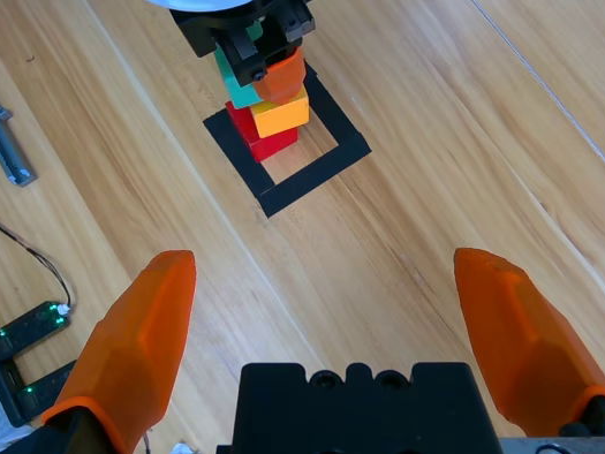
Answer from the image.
How much farther pixel (286, 356) is than pixel (471, 284) from the camera: 21.7 centimetres.
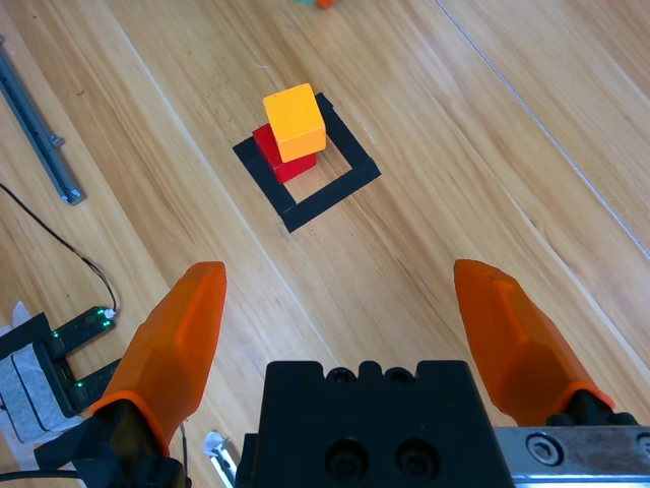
How much farther the rectangular block at (297, 124) is than pixel (606, 430) from the camera: 22.2 centimetres.
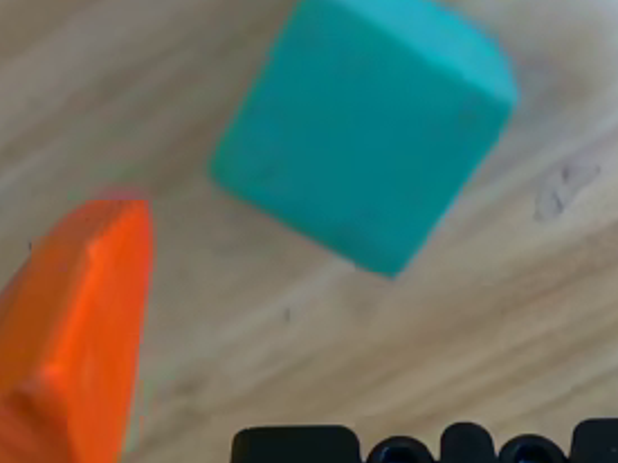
How much farther pixel (448, 232) is than the green cube at (365, 109) from the camera: 5.5 centimetres.
